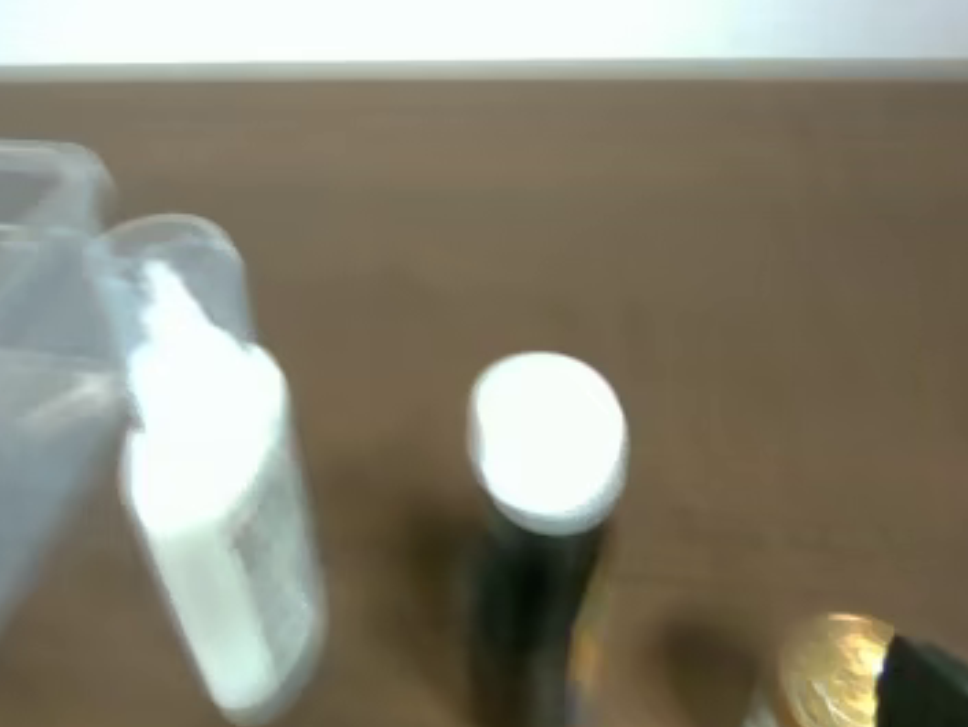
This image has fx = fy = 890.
Moving the gripper 3 in ahead, are its fingertips carried past the dark bottle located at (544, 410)? Answer: no
is the claw on the left of the dark bottle? Answer: yes
